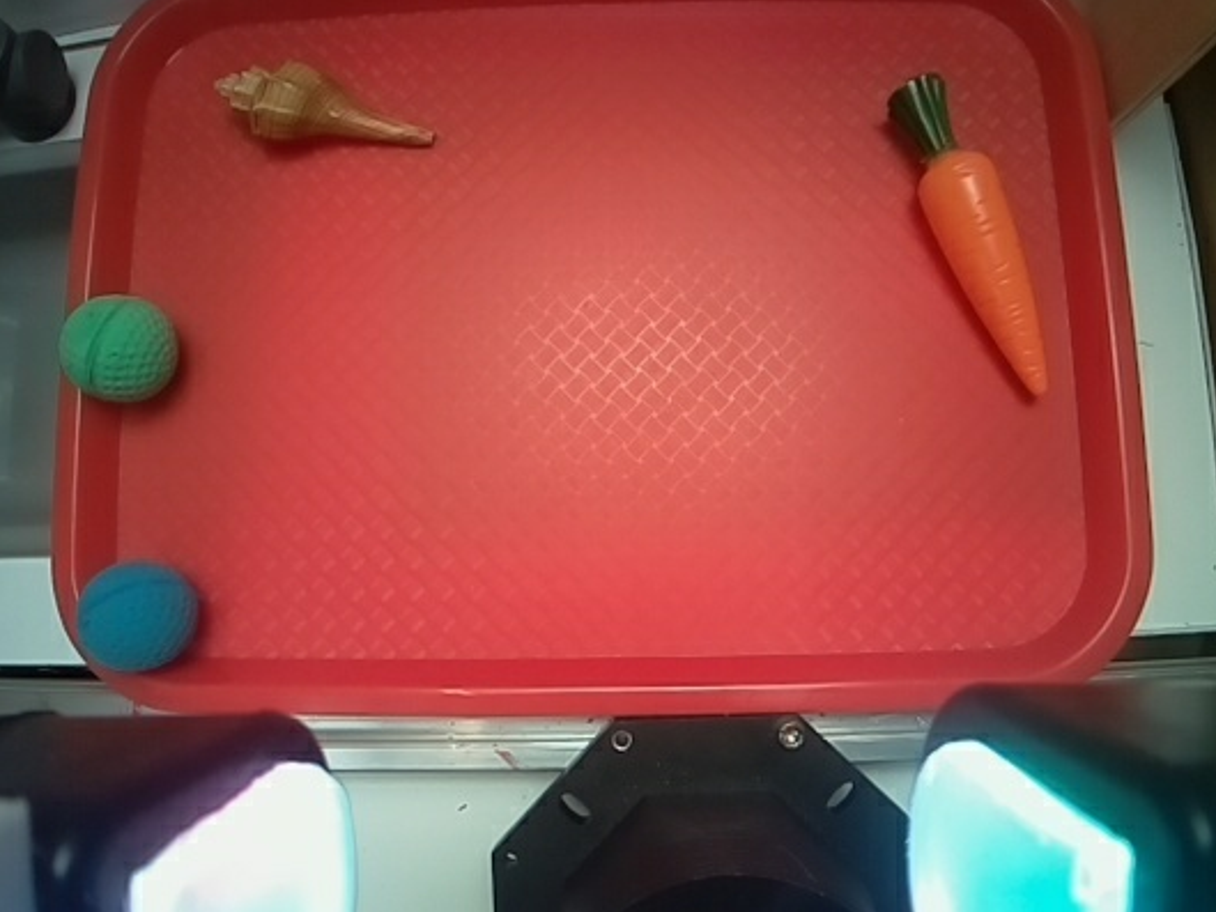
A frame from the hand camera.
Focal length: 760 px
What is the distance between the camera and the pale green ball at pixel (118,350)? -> ~29.2 centimeters
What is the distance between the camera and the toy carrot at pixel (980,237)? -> ~29.4 centimeters
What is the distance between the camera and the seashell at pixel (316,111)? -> ~31.5 centimeters
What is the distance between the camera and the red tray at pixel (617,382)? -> ~31.3 centimeters
